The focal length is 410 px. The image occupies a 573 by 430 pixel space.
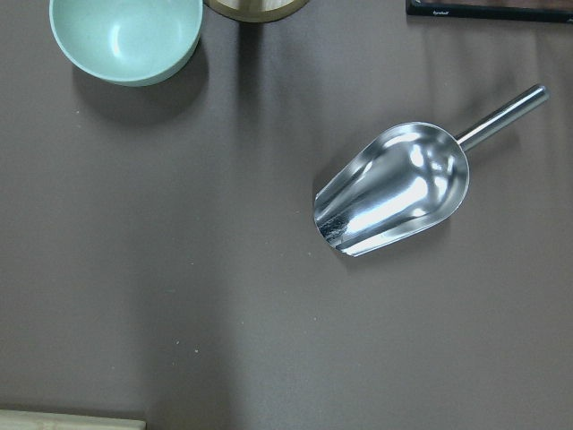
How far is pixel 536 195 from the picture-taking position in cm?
41.6

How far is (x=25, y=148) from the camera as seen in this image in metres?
0.40

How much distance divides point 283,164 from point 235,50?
126 millimetres

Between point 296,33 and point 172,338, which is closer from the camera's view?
point 172,338

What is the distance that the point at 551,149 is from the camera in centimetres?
42.0

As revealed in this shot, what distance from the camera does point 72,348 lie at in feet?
1.28

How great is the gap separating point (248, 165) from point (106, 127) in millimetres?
144

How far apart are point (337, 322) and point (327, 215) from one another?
0.340 feet

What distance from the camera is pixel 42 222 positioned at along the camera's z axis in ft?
1.31

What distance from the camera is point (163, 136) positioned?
40.9cm

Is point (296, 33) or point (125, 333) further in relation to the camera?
point (296, 33)

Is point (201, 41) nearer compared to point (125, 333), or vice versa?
point (125, 333)

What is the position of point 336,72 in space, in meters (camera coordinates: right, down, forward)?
(0.049, -0.143, 0.419)

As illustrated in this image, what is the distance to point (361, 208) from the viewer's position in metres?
0.39

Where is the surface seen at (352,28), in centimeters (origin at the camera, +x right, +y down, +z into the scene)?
(6.6, -19.0, 42.4)

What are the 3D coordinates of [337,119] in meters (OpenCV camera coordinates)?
(0.050, -0.094, 0.416)

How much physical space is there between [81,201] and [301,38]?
0.27 metres

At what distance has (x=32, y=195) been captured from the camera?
0.40m

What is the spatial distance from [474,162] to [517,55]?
4.81 inches

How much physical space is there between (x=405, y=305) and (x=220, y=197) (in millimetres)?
209

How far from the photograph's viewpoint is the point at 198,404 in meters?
0.39
